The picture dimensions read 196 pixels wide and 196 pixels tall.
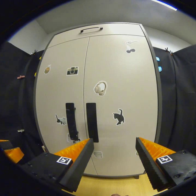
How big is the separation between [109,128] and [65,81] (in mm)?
250

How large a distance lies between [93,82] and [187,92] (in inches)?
38.20

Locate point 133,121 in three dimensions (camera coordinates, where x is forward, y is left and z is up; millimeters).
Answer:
(260, -114, -90)

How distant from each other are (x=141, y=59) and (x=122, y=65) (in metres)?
0.08

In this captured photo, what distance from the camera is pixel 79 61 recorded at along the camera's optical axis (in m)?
0.31

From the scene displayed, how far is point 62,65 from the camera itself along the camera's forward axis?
1.051 ft

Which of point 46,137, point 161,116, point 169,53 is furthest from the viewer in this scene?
point 169,53

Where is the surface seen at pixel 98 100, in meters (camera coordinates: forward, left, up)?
(0.286, -0.001, -0.011)

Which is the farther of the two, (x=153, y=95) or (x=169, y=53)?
(x=169, y=53)

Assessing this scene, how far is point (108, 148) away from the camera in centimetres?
27.5

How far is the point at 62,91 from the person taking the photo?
0.31 m

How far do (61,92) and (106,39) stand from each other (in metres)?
0.31

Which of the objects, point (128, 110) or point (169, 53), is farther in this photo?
point (169, 53)

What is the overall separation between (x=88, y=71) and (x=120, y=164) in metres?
0.45

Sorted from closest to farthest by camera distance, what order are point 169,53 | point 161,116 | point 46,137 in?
point 161,116
point 46,137
point 169,53

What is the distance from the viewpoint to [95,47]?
298 mm

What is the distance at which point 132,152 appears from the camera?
25.5 cm

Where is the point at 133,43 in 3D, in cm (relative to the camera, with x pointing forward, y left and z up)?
(26.7, -13.0, 25.2)

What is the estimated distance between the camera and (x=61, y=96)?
31.3cm

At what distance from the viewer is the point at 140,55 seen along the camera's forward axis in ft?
0.86

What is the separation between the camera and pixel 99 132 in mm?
282

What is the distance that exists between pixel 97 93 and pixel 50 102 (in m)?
0.20

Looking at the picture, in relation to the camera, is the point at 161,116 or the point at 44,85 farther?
the point at 44,85
